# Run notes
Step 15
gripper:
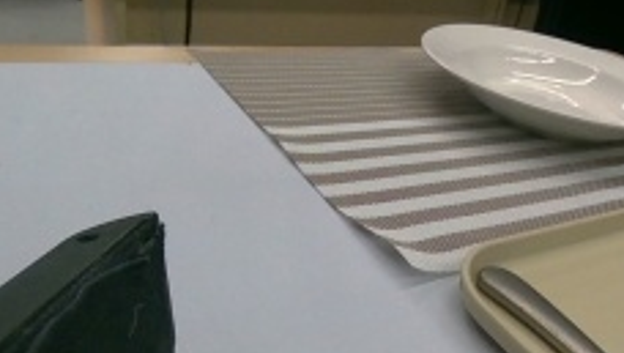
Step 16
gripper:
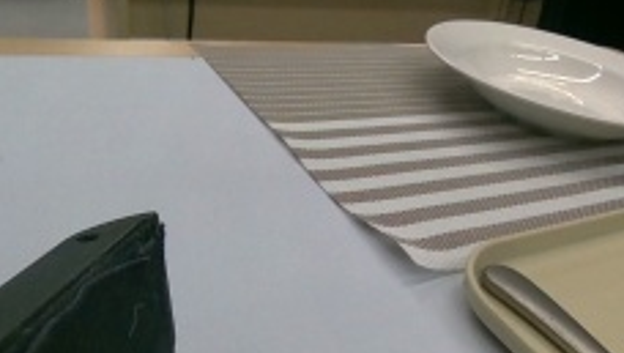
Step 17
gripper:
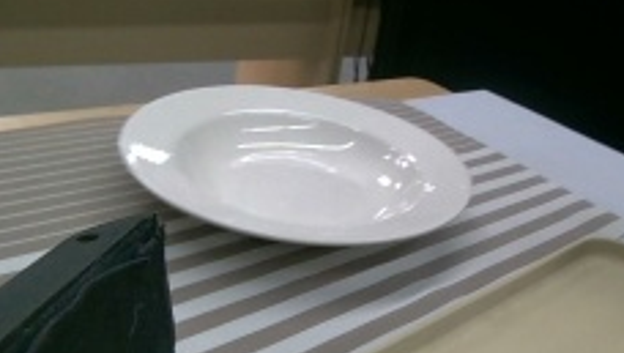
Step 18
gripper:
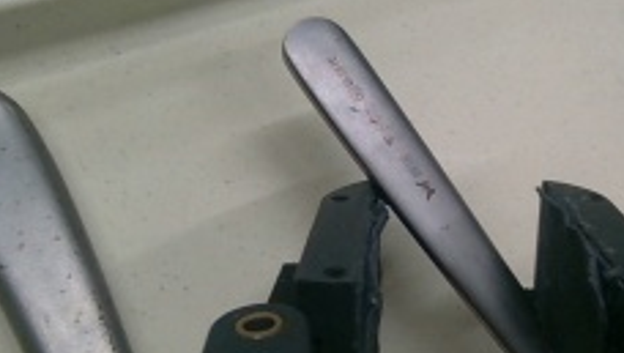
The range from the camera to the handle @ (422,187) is 9.1 centimetres.
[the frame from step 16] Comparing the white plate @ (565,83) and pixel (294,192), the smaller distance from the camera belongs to pixel (294,192).
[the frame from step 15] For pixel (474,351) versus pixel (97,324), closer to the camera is pixel (97,324).
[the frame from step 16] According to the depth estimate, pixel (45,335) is 6.6 centimetres from the camera.
